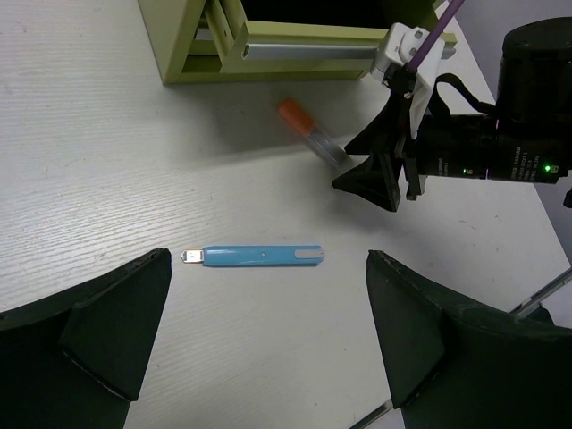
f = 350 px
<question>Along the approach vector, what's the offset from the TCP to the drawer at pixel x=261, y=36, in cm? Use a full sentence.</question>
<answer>The fingertips would come level with the drawer at pixel x=261, y=36 after a forward move of 16.1 cm.</answer>
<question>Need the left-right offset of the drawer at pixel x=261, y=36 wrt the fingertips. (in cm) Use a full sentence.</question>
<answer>The lateral offset of the drawer at pixel x=261, y=36 from the gripper fingertips is 0.8 cm left.</answer>
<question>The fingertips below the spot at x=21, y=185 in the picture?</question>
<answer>Yes.</answer>
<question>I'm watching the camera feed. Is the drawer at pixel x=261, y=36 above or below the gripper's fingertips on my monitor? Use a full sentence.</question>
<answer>The drawer at pixel x=261, y=36 appears above the gripper's fingertips in the photo.</answer>
